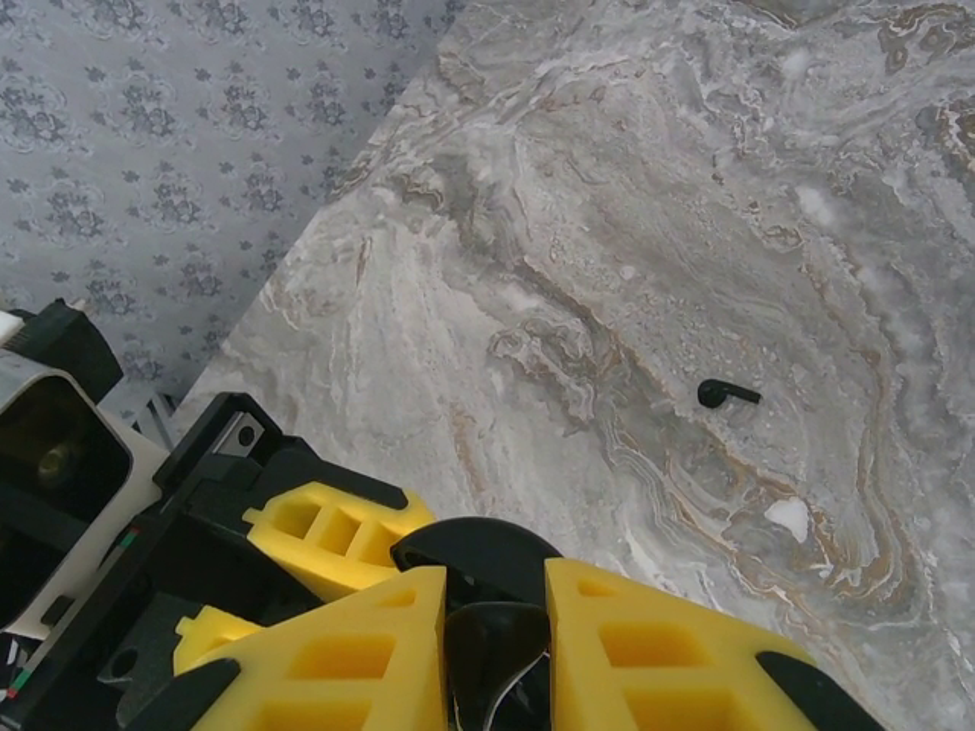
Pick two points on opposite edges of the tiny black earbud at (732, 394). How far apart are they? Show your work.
Actual size ≈ 3.1 cm
Endpoints: (698, 394), (759, 394)
Size in pixels = 759 - 698 = 61 px
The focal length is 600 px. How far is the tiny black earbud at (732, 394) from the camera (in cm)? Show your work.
Distance from the camera = focal length * actual size / size in pixels = 600 * 3.1 / 61 = 30.5 cm
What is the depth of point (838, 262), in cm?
32.2
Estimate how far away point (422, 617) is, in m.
0.073
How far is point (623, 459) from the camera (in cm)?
34.8
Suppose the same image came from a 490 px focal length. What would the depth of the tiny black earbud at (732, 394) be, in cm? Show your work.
Distance from the camera = focal length * actual size / size in pixels = 490 * 3.1 / 61 = 24.9 cm
